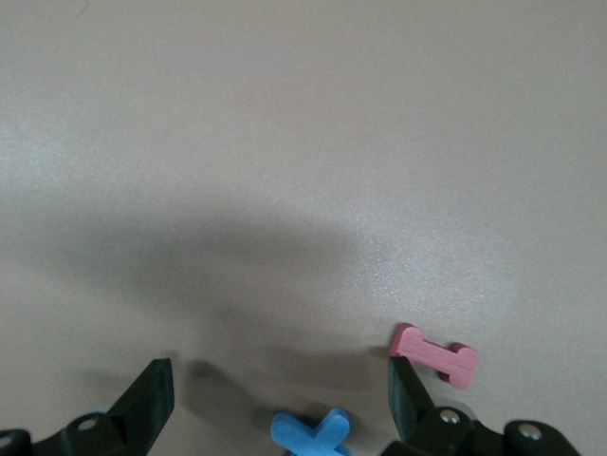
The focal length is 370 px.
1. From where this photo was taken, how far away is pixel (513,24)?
About 164 mm.
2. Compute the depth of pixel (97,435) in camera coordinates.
About 99 mm.
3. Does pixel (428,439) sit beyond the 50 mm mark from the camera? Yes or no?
Yes.
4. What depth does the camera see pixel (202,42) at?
About 163 mm.
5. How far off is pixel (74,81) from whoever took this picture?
About 161 mm.
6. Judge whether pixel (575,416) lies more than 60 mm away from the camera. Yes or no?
Yes.
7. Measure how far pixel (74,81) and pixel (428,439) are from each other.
About 192 mm.
